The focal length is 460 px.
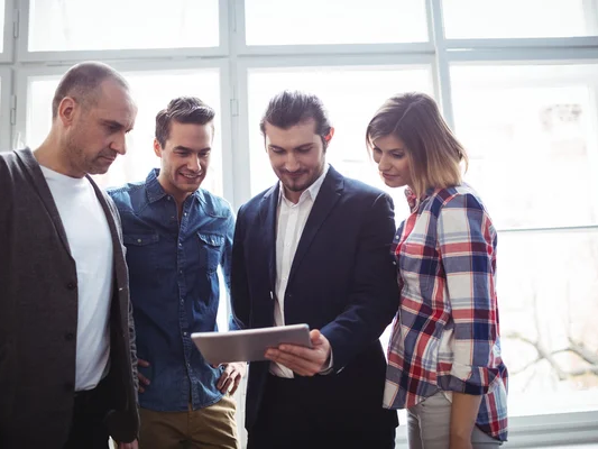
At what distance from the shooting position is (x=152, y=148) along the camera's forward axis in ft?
6.87

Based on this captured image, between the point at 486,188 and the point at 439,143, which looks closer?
the point at 439,143

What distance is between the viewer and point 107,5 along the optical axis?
2.14m

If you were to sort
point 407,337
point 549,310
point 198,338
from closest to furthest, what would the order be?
point 198,338, point 407,337, point 549,310

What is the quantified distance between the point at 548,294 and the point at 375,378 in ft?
4.09

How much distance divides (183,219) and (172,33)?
3.57ft

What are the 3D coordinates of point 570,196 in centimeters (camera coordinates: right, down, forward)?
(127, -13, 216)

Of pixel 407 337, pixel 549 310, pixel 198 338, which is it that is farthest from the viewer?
pixel 549 310

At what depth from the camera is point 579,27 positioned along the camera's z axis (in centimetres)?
230

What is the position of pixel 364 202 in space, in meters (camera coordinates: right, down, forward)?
(0.19, -0.07, 1.36)

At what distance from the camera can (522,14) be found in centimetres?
228

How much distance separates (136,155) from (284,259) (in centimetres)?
108

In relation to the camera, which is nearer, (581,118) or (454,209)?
(454,209)

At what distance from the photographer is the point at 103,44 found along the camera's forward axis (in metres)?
2.10

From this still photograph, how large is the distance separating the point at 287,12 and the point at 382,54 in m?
0.50

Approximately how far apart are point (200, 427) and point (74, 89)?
1095mm

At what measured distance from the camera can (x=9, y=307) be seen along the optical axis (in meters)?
1.06

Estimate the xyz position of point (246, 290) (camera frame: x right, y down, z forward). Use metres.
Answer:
(-0.17, 0.22, 1.49)

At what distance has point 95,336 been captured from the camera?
1.25 metres

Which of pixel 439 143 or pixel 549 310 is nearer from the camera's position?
pixel 439 143

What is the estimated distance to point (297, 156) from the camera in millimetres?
1409

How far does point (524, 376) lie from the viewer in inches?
83.0

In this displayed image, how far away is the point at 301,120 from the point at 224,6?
101 cm
